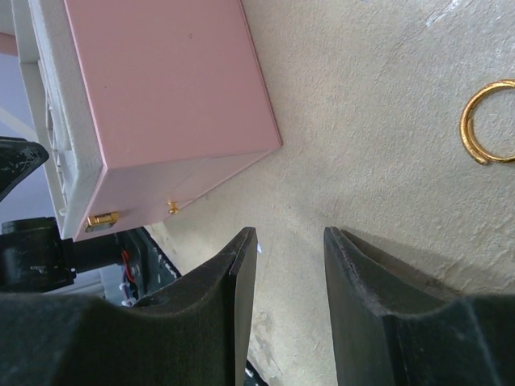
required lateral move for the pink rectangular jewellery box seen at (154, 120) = left
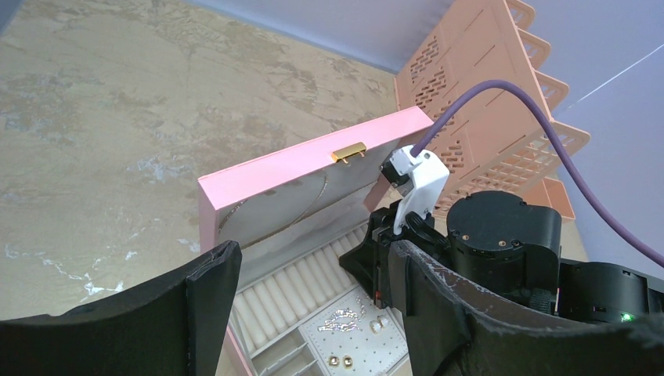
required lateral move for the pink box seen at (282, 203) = left
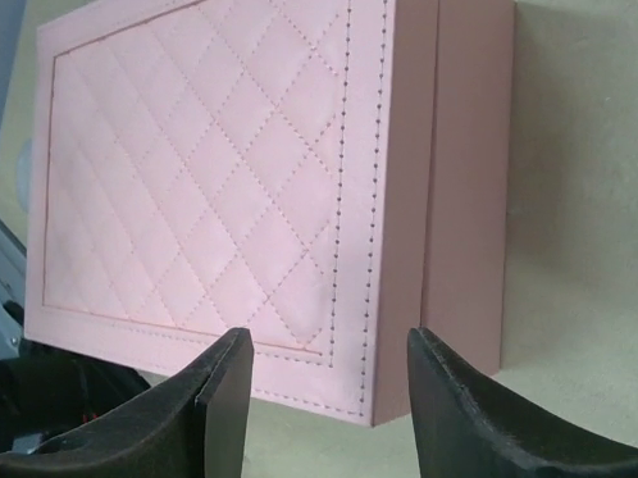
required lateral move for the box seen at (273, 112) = left
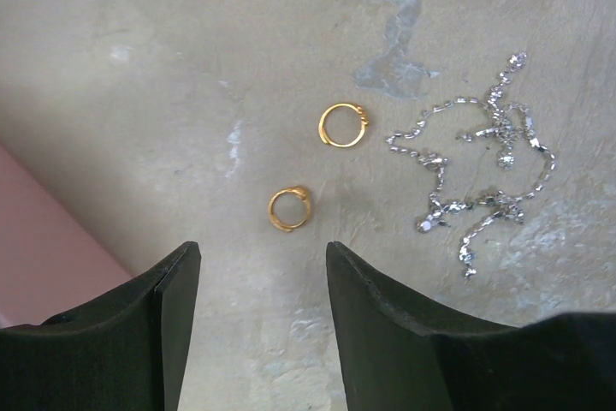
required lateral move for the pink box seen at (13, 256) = left
